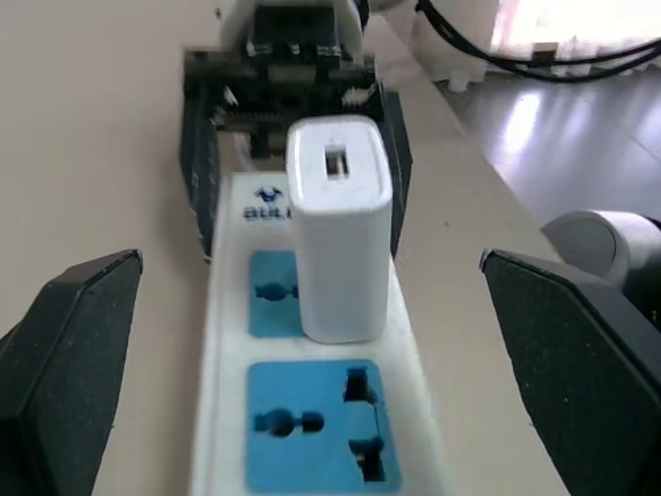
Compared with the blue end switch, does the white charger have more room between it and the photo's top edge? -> no
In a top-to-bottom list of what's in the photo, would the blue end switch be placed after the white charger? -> yes
